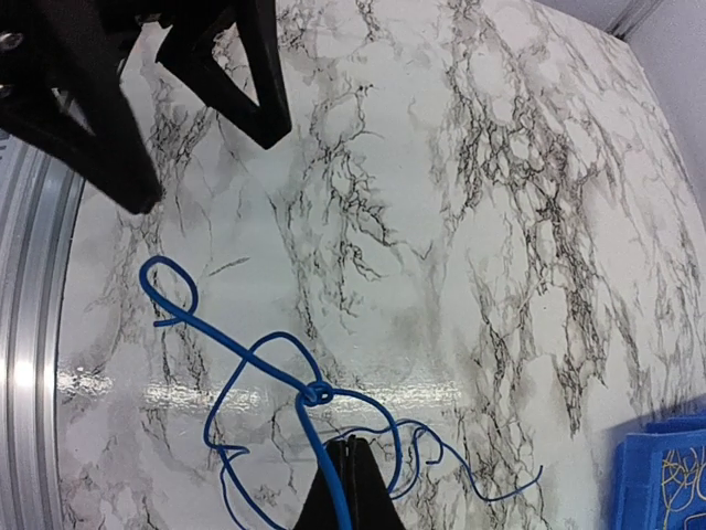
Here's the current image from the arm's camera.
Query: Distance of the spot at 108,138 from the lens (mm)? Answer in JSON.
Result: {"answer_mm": 80}
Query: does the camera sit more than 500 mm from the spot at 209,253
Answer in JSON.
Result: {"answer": false}
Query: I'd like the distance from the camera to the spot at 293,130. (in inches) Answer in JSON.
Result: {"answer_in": 11.0}
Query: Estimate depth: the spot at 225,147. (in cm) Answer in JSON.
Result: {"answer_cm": 26.5}
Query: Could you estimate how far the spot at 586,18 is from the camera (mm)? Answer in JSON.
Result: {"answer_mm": 485}
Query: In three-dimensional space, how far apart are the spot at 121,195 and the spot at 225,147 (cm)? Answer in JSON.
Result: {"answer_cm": 18.9}
